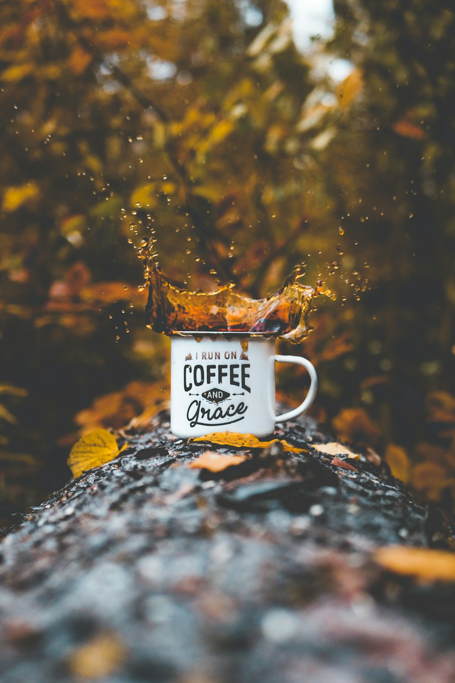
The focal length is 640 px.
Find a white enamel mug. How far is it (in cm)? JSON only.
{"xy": [228, 384], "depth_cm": 48.9}
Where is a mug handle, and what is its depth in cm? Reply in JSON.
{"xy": [310, 390], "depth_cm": 51.8}
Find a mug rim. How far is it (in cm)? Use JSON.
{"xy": [220, 334], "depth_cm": 48.8}
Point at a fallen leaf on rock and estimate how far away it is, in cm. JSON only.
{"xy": [246, 441], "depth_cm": 47.0}
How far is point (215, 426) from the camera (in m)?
0.495
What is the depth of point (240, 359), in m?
0.493
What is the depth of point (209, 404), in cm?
49.0
